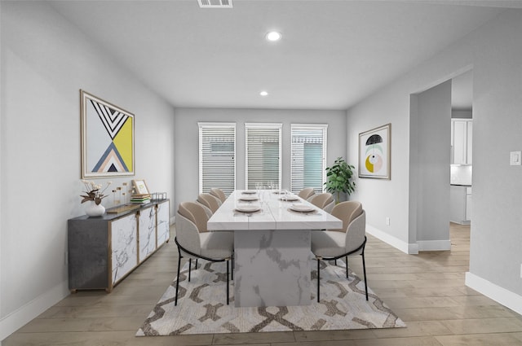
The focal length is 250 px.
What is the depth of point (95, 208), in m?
2.555
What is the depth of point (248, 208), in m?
2.338
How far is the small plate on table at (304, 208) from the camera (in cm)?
237.9
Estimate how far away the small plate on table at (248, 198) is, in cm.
315.2
